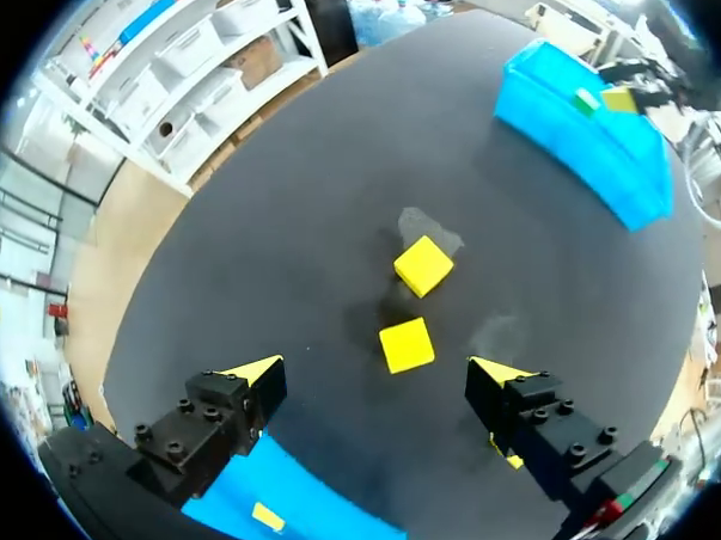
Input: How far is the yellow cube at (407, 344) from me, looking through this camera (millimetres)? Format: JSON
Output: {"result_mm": 158}
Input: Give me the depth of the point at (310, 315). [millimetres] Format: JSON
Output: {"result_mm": 204}
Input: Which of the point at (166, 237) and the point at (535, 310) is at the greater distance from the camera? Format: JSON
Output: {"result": "point at (166, 237)"}
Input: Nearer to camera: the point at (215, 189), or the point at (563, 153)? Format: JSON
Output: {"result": "point at (563, 153)"}
